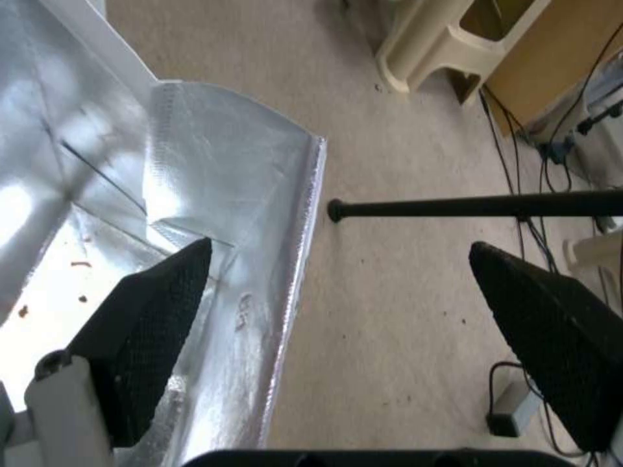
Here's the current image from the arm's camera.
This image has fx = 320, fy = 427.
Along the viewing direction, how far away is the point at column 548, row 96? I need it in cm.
93 cm
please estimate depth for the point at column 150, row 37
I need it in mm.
464 mm
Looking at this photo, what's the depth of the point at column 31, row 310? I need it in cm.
31 cm
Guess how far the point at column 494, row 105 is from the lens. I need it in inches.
39 in
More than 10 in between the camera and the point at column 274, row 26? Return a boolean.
true
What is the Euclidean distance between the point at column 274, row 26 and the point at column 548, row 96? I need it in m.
0.86 m
